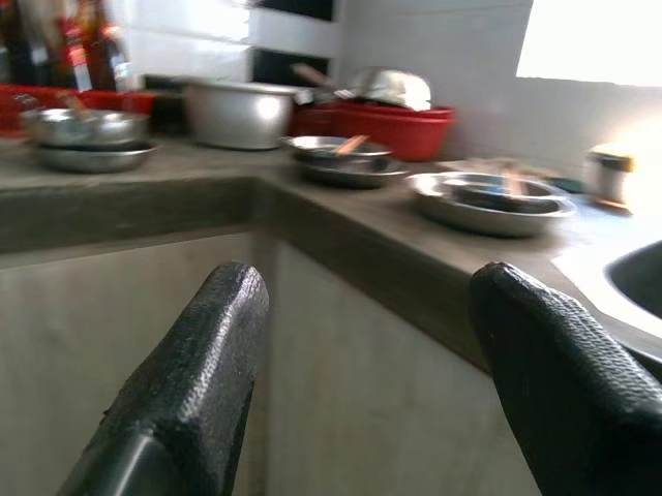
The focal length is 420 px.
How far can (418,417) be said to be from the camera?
46.7 centimetres

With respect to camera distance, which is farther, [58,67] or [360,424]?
[58,67]

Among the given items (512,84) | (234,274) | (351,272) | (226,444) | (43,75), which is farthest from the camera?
(512,84)

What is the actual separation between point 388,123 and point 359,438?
1.856ft

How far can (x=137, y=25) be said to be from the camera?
94.7 cm

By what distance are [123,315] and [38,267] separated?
0.124m

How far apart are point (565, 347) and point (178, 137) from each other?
3.051 ft

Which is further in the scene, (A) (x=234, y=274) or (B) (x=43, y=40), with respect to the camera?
(B) (x=43, y=40)

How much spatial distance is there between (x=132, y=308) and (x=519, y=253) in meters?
0.495

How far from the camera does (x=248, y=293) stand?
86mm

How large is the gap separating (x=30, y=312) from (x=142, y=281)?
129mm

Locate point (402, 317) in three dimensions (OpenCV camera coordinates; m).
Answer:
(0.075, 0.080, 0.445)

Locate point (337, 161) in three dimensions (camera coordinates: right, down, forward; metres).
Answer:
(0.008, -0.112, 0.584)

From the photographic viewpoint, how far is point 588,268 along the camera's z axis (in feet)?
1.229

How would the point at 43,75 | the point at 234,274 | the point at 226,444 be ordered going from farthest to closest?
the point at 43,75 > the point at 234,274 > the point at 226,444

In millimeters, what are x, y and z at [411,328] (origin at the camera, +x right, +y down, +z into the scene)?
(84, 91, 445)

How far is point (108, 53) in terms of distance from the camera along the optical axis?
0.777 metres

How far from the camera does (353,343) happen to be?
0.536 m

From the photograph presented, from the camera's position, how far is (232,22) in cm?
106.7

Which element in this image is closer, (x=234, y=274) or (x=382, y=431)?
(x=234, y=274)

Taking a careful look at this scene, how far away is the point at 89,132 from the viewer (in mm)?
524

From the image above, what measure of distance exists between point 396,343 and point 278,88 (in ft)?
1.767

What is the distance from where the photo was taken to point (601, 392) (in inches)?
2.34
